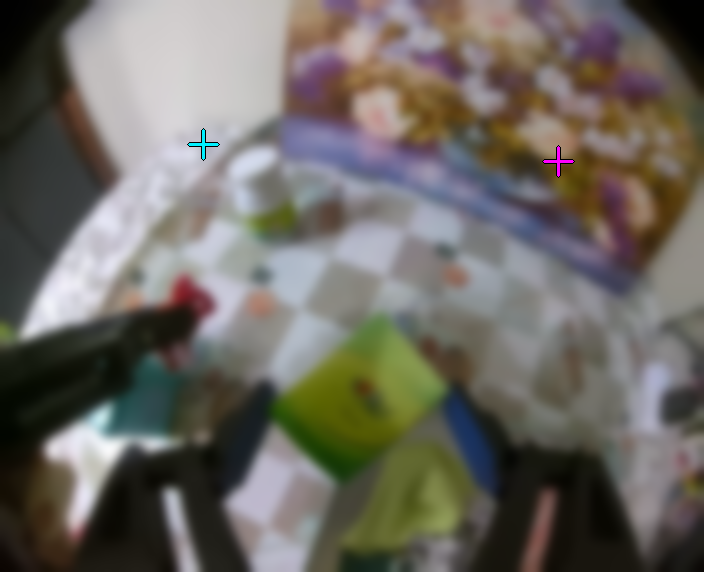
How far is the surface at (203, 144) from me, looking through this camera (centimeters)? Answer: approx. 40.4 cm
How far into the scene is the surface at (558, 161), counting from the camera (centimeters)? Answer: approx. 21.5 cm
